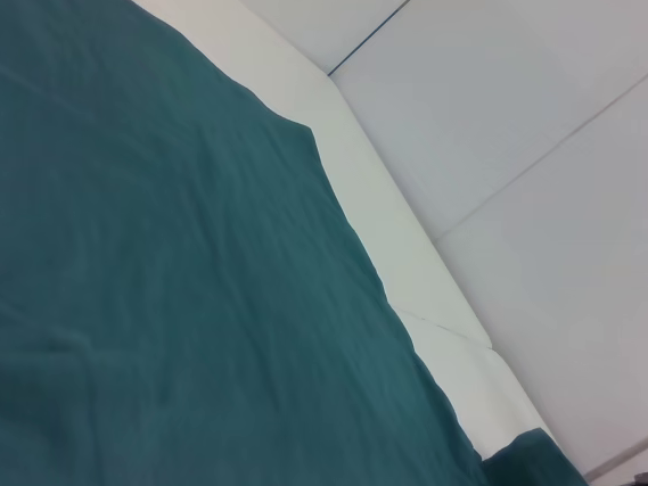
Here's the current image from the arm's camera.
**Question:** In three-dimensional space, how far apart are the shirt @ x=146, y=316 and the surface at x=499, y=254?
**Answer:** Close to 26.8 inches.

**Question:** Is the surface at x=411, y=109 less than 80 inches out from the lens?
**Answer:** Yep.

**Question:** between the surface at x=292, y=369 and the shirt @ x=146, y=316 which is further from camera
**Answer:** The surface at x=292, y=369, I'd say.

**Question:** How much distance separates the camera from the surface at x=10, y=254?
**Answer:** Looks like 12.3 inches.

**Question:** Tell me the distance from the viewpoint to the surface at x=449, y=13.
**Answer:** 42.8 inches from the camera.

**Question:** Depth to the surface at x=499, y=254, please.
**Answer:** The surface at x=499, y=254 sits about 37.5 inches away.

